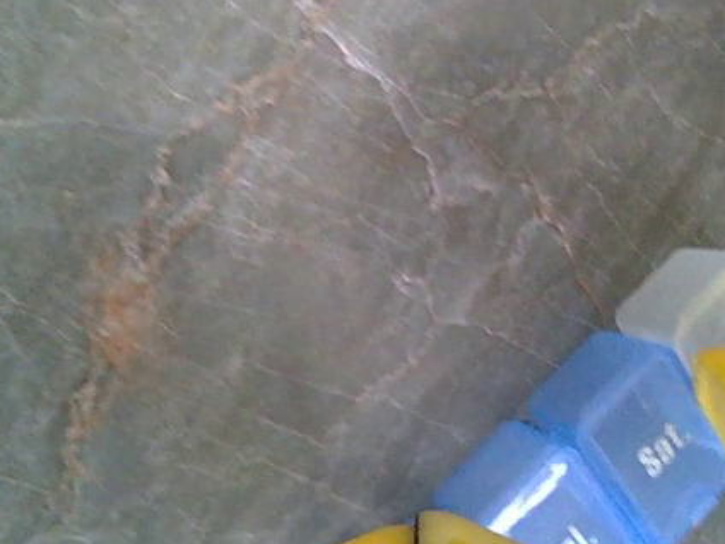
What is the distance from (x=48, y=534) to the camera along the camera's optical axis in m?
0.117

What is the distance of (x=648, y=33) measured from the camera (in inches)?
5.68

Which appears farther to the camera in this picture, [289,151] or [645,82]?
[645,82]

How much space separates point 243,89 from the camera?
0.120m

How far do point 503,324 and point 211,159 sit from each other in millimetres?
67

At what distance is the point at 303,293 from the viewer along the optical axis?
12.7 cm

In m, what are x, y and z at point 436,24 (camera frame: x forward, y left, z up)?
(0.129, -0.014, 0.047)

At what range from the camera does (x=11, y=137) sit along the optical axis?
110 mm

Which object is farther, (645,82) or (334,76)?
(645,82)

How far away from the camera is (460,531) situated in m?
0.078

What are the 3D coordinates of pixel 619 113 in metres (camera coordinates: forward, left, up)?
(0.144, -0.056, 0.035)

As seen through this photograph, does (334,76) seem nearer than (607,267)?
Yes

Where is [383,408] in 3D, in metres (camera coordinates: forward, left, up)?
(0.134, -0.004, -0.027)

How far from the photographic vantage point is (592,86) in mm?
141

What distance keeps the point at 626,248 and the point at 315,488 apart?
0.086 meters

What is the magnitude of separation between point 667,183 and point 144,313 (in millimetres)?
115

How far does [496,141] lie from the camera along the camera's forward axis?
136 mm

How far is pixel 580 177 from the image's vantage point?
143 mm

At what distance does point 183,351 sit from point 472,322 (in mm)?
57

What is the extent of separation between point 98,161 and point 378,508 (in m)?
0.084

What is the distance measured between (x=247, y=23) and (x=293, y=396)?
6.7 centimetres
